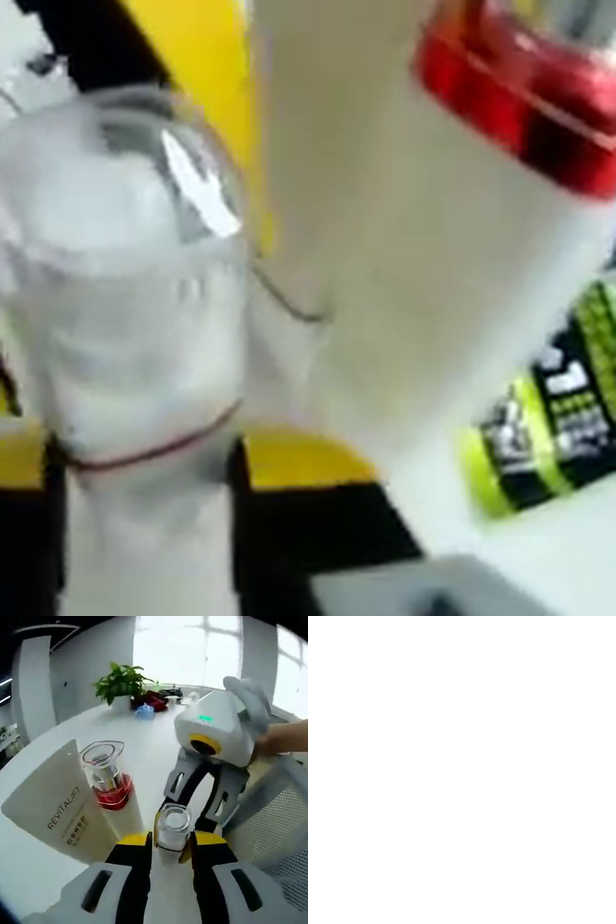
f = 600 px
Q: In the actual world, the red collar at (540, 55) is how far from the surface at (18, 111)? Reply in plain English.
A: The distance separating the red collar at (540, 55) and the surface at (18, 111) is roughly 24.2 centimetres.
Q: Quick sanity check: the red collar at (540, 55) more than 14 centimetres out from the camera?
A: no
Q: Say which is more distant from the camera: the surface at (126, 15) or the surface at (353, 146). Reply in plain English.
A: Comparing the surface at (353, 146) and the surface at (126, 15), the more distant object is the surface at (353, 146).
